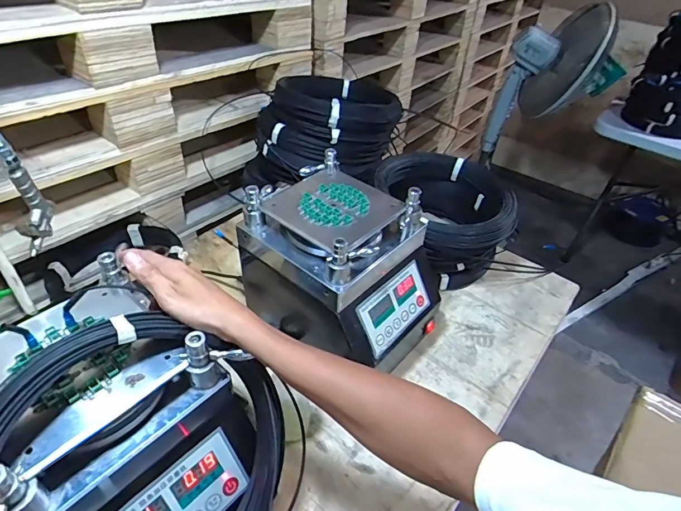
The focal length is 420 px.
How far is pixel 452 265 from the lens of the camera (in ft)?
2.884

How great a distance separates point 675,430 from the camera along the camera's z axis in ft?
2.819

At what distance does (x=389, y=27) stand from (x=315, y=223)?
106.4cm

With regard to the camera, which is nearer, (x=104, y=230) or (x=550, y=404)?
(x=104, y=230)

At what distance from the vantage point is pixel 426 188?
1.105m

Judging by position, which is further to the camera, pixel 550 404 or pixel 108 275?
pixel 550 404

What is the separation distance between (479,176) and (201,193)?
0.690 m

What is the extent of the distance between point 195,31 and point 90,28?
351 millimetres

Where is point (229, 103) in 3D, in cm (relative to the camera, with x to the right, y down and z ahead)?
(-28.2, -38.7, 107.6)

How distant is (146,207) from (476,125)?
202.0 cm

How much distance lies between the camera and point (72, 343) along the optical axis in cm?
38.4

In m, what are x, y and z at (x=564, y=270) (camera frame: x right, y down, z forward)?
(1.244, 0.082, 2.351)

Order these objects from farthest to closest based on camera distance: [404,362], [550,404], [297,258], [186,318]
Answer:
[550,404] > [404,362] > [297,258] > [186,318]

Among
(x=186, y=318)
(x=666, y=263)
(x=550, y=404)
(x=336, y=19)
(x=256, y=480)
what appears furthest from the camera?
(x=666, y=263)

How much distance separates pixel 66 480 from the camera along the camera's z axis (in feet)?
1.224

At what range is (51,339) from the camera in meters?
0.441

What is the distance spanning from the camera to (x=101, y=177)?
1.020 metres

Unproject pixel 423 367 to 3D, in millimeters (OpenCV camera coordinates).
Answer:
(150, 204, 768)

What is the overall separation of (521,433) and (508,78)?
1.377m

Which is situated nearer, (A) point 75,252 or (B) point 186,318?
(B) point 186,318

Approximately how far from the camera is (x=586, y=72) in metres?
1.328

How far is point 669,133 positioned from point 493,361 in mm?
1755

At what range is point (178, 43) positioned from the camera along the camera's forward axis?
1034 mm
